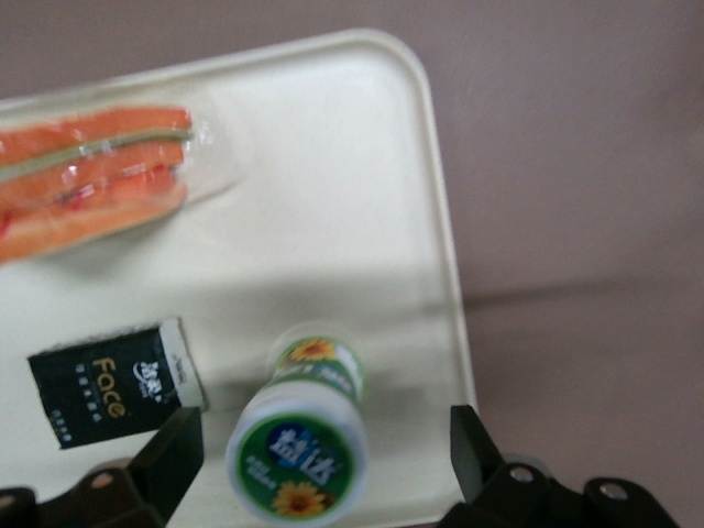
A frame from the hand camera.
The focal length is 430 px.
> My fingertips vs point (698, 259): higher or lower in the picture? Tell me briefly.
The fingertips are lower in the picture.
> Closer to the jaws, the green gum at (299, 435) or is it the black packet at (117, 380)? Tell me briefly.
The closer one is the green gum.
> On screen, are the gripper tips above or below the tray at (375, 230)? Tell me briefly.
In the photo, the gripper tips are below the tray at (375, 230).
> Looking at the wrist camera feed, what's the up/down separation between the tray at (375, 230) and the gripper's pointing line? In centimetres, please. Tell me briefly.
Offset is 6.2 centimetres up.
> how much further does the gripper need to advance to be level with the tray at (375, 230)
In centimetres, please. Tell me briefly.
Looks like 8.2 centimetres.
